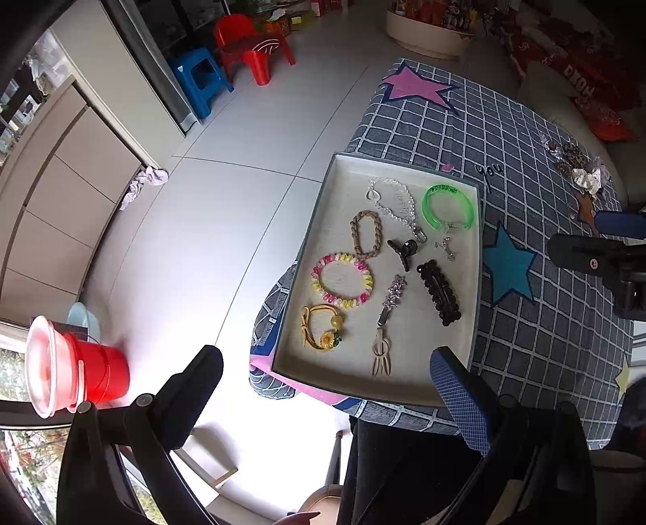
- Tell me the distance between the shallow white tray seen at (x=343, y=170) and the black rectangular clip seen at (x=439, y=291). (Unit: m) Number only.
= 0.212
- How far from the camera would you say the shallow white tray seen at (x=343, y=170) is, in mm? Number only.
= 336
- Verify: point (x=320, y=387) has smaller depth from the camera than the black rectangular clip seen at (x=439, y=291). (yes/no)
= yes
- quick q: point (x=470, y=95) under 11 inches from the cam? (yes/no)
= no
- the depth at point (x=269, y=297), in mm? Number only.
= 365
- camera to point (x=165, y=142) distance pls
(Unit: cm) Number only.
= 107.3
